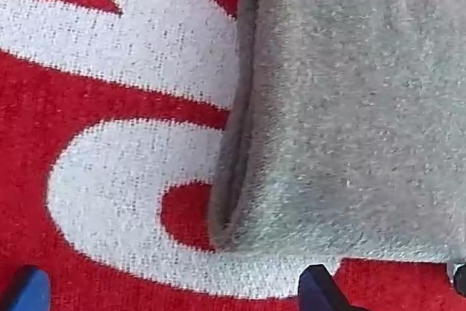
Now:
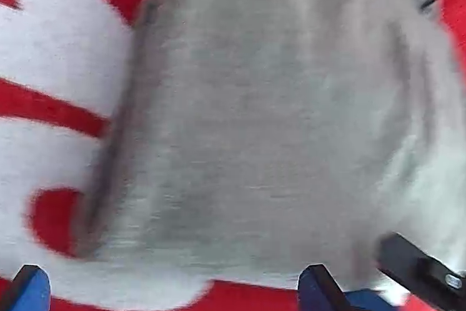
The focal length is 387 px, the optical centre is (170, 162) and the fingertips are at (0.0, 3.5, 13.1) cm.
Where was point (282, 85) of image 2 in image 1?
[388, 56]
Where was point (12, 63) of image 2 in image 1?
[123, 67]
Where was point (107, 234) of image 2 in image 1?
[245, 224]
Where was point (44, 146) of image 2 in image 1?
[168, 143]
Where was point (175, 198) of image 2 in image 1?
[304, 181]
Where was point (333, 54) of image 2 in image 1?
[428, 18]
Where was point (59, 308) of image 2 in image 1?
[200, 302]
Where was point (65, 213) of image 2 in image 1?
[199, 207]
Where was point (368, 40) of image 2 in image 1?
out of view
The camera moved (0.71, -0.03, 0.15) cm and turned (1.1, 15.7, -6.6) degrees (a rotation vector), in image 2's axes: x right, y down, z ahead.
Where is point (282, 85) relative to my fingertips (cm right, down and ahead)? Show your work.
Match in image 1: (388, 56)
Lens distortion: too large to triangulate
Depth by eye ≈ 17.5 cm
Right of the camera ≈ 5.3 cm
Down from the camera ≈ -3.6 cm
Offset = (right, down, depth) - fingertips = (5.3, -3.6, 17.5) - (0.0, 3.5, 13.1) = (5.3, -7.1, 4.4) cm
Between the fingers? no
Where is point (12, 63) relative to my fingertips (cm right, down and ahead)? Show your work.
Match in image 1: (123, 67)
Lens distortion: too large to triangulate
Depth by eye ≈ 12.4 cm
Right of the camera ≈ -5.5 cm
Down from the camera ≈ -3.4 cm
Offset = (right, down, depth) - fingertips = (-5.5, -3.4, 12.4) - (0.0, 3.5, 13.1) = (-5.5, -6.9, -0.7) cm
Between the fingers? no
